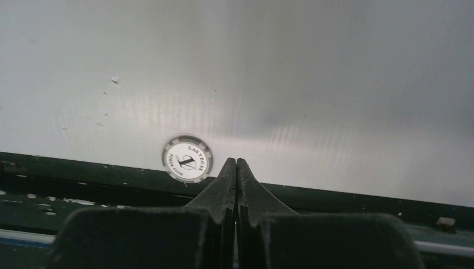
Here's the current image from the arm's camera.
Operator: The round white chip — how wide is it in reality? Use cm. Round it.
Robot: 4 centimeters
